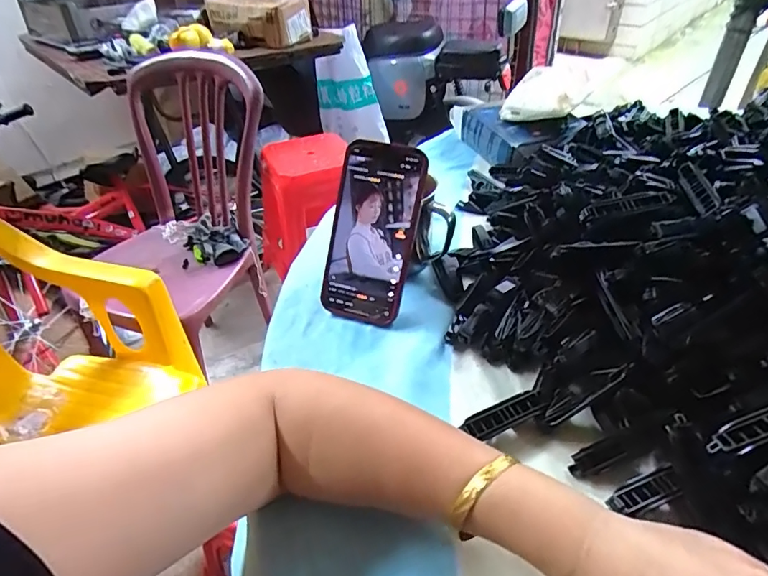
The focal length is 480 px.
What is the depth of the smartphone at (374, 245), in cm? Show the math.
Opposite edges: (389, 143), (358, 321)
Real size across the line of sight ≈ 16.5 cm
Apparent size = √((389 − 358)² + (321 − 143)²) = 181 px
Depth = focal length × real size / apparent size = 480 × 16.5 / 181 = 43.8 cm
